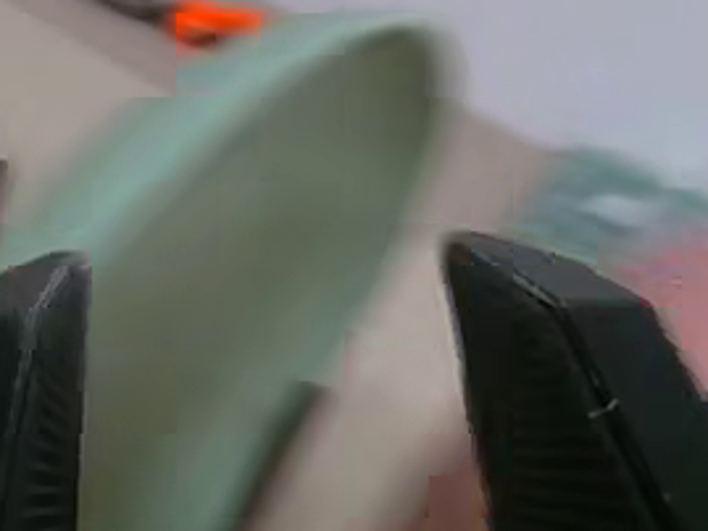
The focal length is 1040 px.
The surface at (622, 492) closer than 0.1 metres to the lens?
Yes

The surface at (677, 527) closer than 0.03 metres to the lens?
No

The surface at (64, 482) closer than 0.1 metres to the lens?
Yes

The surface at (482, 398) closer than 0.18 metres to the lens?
Yes

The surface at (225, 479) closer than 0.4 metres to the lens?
Yes

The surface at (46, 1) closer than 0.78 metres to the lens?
Yes

